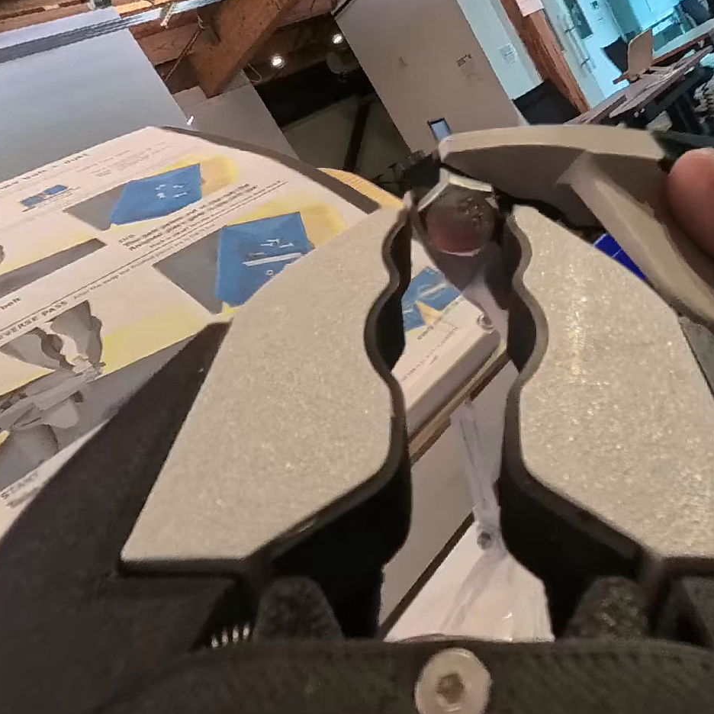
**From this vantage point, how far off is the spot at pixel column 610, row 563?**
~0.065 metres

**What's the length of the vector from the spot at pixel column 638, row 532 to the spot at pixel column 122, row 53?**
~5.430 metres

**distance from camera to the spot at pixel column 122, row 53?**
~4.660 metres

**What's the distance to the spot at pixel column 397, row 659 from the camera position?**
~0.055 metres

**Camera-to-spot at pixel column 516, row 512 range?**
~0.074 metres

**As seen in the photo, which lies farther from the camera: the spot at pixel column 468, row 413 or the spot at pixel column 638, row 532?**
The spot at pixel column 468, row 413

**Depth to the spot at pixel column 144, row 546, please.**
~0.072 metres

